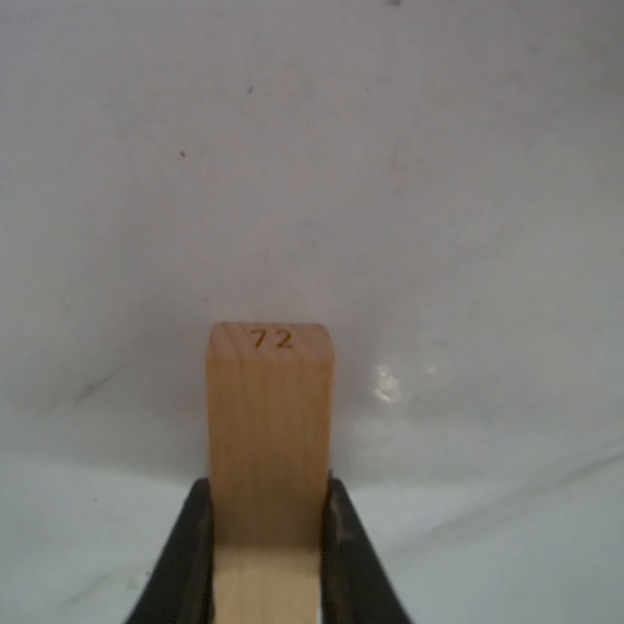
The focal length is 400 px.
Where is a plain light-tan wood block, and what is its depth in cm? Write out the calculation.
Position in the image: (268, 361)
Opposite edges: (210, 482), (327, 486)
Apparent span = √((327 - 210)² + (486 - 482)²) = 117 px
True span ≈ 2.3 cm
Depth = focal length × true span / apparent span = 400 × 2.3 / 117 = 7.9 cm
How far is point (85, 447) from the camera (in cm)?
9.9
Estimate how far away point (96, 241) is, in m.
0.082
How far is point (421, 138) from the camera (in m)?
0.074
